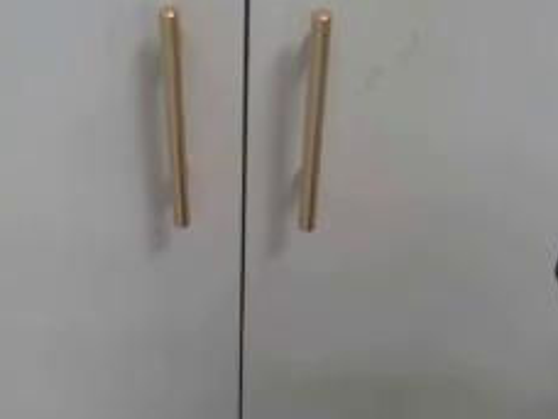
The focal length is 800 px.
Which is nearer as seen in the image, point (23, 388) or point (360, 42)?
point (360, 42)

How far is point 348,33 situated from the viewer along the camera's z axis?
0.45 meters

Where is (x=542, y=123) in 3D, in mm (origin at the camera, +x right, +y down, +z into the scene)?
(153, -49, 493)

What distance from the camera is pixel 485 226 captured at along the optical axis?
54.4 centimetres

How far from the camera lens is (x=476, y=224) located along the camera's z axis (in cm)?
54.2

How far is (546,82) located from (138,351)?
0.34m

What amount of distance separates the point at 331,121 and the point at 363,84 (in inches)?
1.14

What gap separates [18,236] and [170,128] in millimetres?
145

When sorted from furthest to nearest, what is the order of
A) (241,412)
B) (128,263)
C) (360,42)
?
(241,412) → (128,263) → (360,42)

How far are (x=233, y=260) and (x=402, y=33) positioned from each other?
19.2 centimetres

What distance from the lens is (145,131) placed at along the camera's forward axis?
48.0 cm

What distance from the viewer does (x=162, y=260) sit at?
0.55 m

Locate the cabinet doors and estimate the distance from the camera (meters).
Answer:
(226,209), 0.522 meters

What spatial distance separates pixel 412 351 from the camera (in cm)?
62.1

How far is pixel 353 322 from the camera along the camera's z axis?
0.60 metres

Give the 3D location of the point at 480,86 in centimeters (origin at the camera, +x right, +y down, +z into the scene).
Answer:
(11.2, -6.8, 47.4)

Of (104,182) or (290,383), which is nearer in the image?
(104,182)

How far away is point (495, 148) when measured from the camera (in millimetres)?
503
